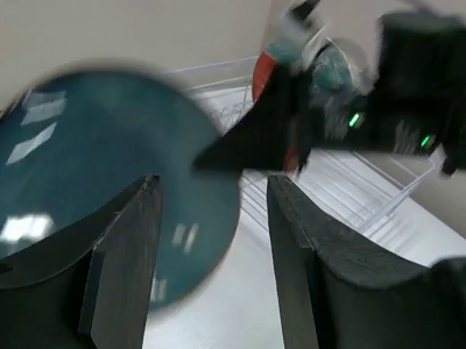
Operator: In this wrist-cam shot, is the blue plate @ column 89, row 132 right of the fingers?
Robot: Nope.
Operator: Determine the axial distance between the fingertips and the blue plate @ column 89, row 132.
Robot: Roughly 157 millimeters.
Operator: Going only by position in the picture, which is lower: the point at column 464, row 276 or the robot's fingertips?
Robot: The point at column 464, row 276.
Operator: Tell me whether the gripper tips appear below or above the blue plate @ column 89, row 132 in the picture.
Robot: Below.
